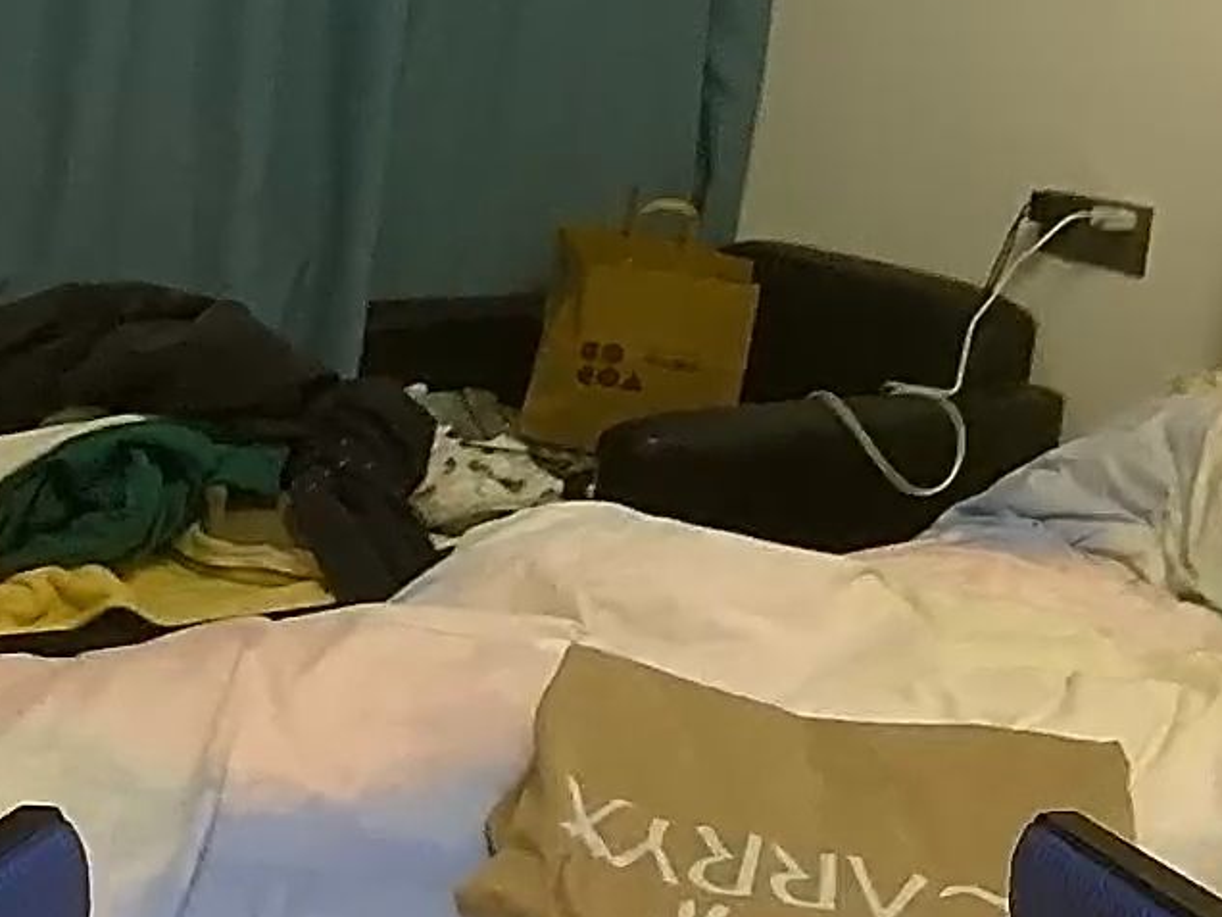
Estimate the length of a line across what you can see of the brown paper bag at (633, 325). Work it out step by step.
Physical span ≈ 27.3 cm
Edge pixels: (549, 308), (748, 350)
Apparent span = √((748 - 549)² + (350 - 308)²) = 203 px
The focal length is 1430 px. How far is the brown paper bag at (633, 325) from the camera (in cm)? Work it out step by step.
Depth = focal length · physical span / apparent span = 1430 · 27.3 / 203 = 192.3 cm
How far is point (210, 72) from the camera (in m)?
1.75
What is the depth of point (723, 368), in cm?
188.6
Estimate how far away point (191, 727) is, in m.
0.72
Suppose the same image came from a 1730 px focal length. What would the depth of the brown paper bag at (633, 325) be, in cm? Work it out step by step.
Depth = focal length · physical span / apparent span = 1730 · 27.3 / 203 = 232.7 cm
